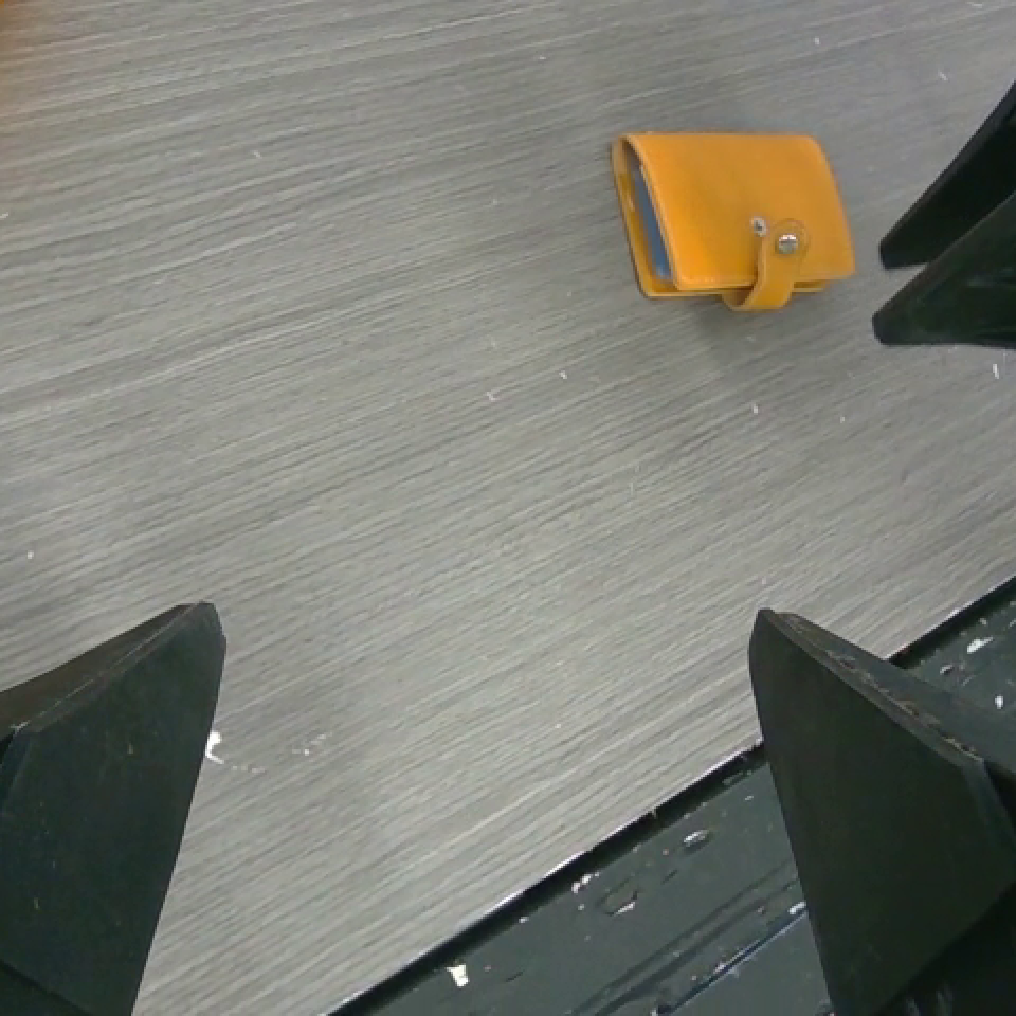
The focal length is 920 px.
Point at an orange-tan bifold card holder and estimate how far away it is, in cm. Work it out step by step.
Location: (733, 202)
Endpoints: (732, 134), (732, 307)
Apparent size = 307 − 134 = 173 px
Physical size ≈ 8.1 cm
Depth = focal length × physical size ÷ apparent size = 920 × 8.1 ÷ 173 = 43.1 cm
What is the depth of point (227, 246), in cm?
33.6
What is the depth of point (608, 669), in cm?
36.2
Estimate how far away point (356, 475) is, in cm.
33.8
